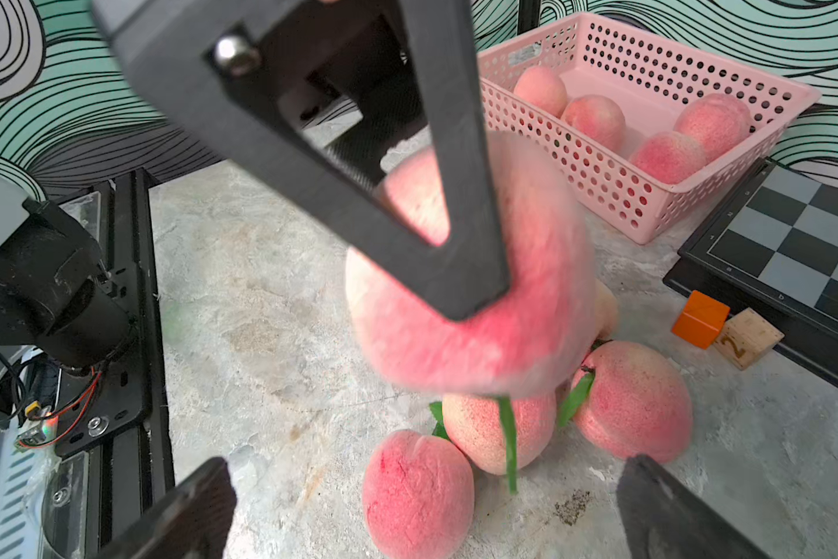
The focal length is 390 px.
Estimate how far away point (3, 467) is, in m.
0.326
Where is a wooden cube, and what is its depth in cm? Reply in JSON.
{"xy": [748, 338], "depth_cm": 31.0}
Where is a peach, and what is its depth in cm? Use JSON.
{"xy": [417, 486], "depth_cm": 22.6}
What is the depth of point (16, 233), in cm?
29.6
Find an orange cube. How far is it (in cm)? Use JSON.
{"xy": [701, 318], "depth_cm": 32.6}
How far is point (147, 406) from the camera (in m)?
0.345
